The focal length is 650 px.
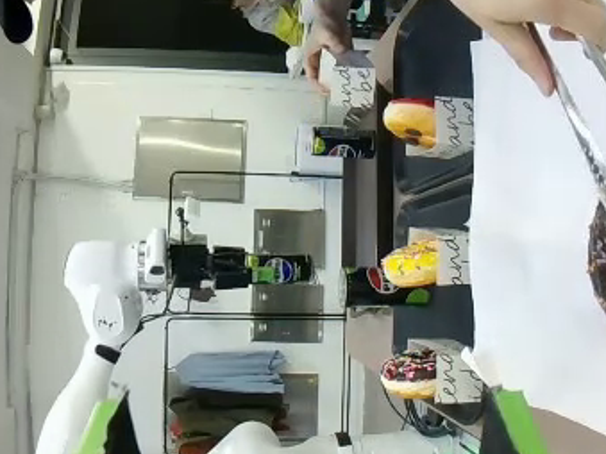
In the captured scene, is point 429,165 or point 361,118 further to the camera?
point 361,118

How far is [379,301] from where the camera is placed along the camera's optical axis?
100.0cm

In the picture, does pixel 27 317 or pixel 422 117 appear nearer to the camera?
pixel 422 117

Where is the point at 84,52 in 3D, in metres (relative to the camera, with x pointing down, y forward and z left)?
(-1.211, 4.208, 1.508)

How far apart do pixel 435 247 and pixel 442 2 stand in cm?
31.7

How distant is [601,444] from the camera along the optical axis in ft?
1.377

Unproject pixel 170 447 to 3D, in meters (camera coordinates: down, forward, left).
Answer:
(1.367, 3.795, 0.815)

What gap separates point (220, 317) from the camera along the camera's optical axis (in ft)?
13.099

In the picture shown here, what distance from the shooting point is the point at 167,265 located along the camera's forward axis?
1029mm

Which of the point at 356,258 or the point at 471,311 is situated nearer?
the point at 471,311

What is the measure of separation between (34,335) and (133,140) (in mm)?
1450

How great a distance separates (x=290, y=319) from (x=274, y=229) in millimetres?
598

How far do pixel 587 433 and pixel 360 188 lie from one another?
743 mm

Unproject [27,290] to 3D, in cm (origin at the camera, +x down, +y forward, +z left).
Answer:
(41.7, 398.3, 180.8)

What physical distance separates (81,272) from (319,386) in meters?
3.141

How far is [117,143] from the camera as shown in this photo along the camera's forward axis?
4.165 metres

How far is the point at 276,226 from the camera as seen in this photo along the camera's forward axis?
4.221 metres

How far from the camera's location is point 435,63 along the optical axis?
788mm

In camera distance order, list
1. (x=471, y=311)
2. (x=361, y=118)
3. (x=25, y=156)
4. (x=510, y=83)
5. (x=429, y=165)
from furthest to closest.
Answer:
(x=25, y=156) → (x=361, y=118) → (x=429, y=165) → (x=471, y=311) → (x=510, y=83)

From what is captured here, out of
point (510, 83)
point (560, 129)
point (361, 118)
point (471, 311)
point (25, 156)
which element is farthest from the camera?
point (25, 156)

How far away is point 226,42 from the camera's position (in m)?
4.399

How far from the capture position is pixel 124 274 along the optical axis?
1.036 m

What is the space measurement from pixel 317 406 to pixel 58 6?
3.255 m
